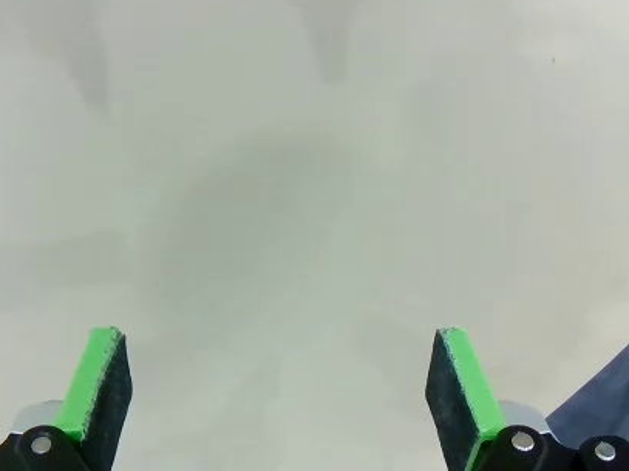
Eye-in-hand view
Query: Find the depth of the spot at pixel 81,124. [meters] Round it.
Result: about 0.20 m
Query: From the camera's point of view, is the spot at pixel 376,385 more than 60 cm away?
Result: no
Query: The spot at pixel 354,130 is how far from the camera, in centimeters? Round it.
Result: about 22 cm
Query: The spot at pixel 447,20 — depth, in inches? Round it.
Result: about 8 in
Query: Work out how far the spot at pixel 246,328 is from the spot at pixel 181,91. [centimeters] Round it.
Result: about 11 cm
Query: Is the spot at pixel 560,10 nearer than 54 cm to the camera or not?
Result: yes
